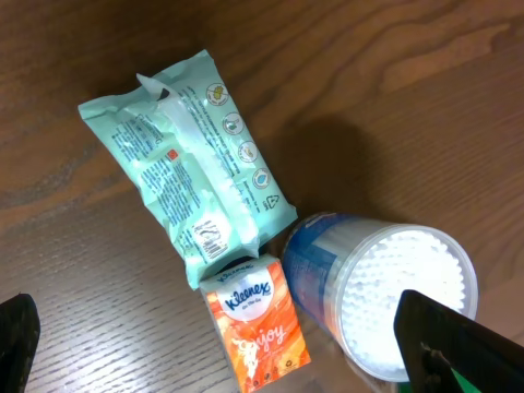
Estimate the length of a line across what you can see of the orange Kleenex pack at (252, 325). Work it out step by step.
Physical span: about 5.1 cm
Edges: (220, 338), (295, 309)
Apparent span = sqrt((295 - 220)^2 + (338 - 309)^2) = 80 px
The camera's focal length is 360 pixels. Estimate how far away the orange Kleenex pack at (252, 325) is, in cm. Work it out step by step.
Depth = focal length * physical span / apparent span = 360 * 5.1 / 80 = 22.9 cm
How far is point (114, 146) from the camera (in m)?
0.196
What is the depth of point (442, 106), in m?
0.265
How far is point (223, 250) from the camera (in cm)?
22.3
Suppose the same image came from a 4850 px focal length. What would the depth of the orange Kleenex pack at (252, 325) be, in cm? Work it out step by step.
Depth = focal length * physical span / apparent span = 4850 * 5.1 / 80 = 309.2 cm
